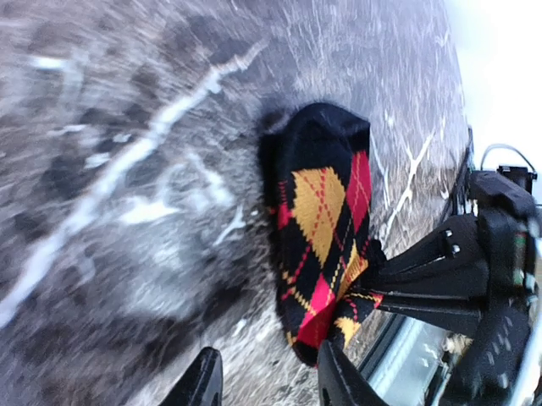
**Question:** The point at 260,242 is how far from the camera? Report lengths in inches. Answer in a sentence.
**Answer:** The distance between the lens and the point at 260,242 is 4.9 in.

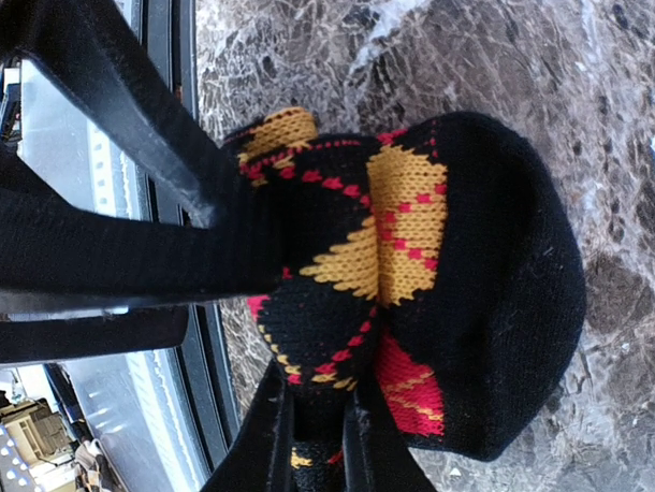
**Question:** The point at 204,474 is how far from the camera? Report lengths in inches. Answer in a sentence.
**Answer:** The distance between the lens and the point at 204,474 is 7.9 in.

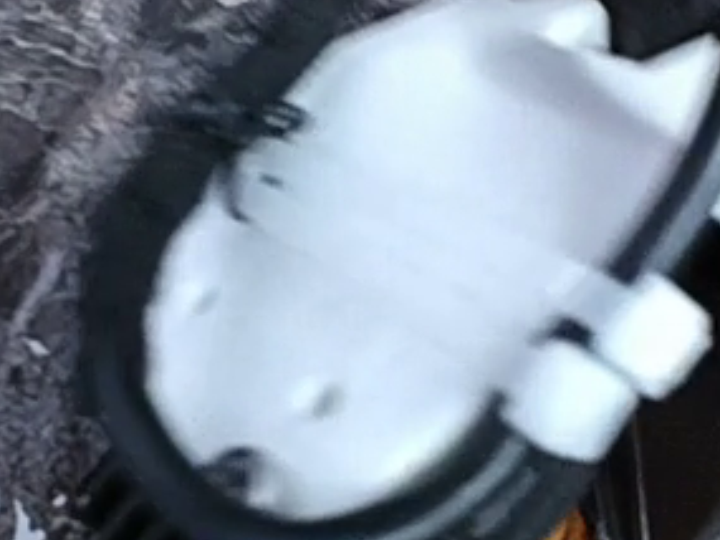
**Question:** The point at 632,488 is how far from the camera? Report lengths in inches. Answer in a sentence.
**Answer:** The distance between the lens and the point at 632,488 is 4.6 in.

